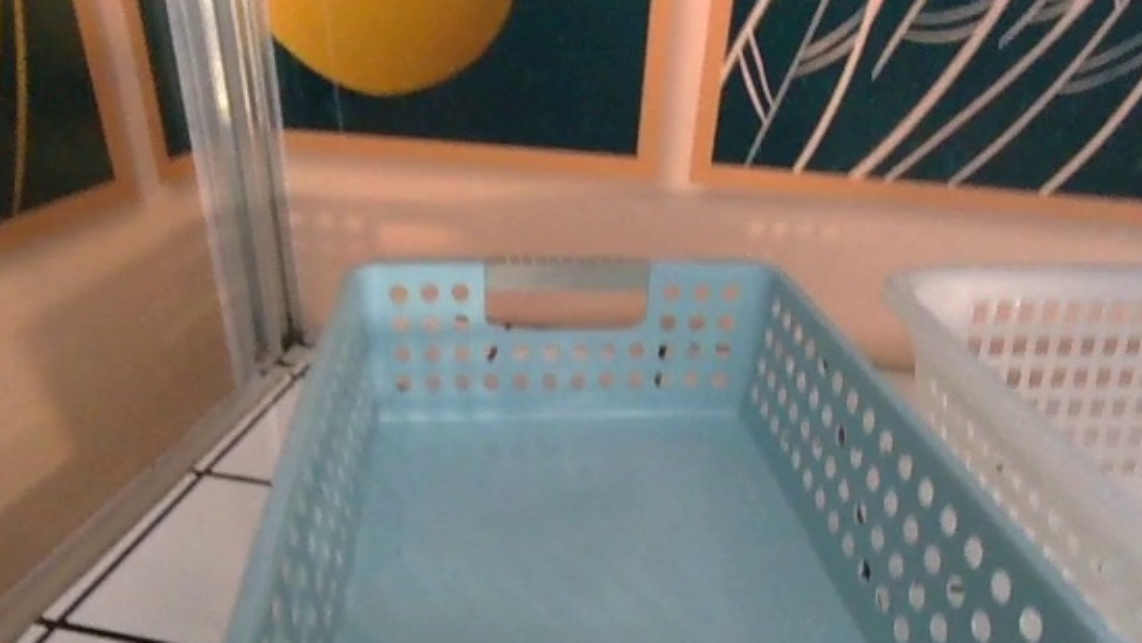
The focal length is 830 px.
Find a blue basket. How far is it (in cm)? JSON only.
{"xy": [656, 552], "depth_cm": 33.6}
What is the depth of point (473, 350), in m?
0.407
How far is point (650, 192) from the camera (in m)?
0.475
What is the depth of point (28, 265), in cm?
36.8
